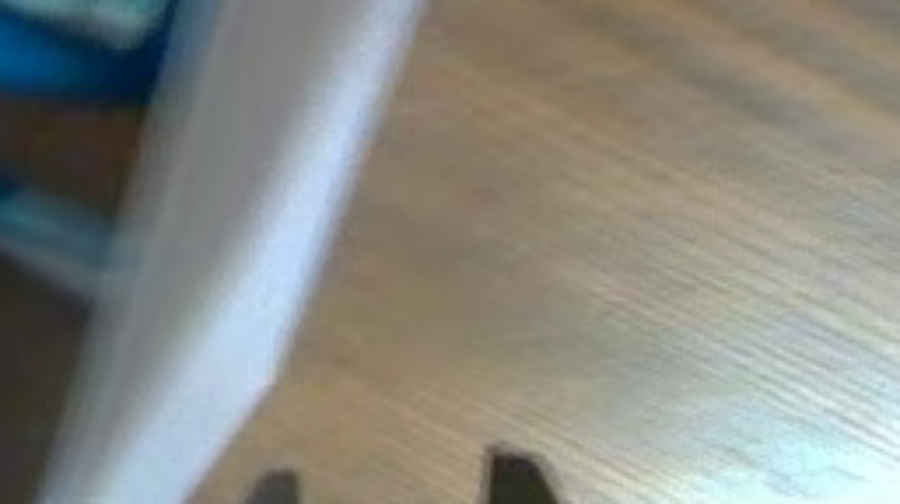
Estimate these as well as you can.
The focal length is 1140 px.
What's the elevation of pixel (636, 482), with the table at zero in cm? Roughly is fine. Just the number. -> 0
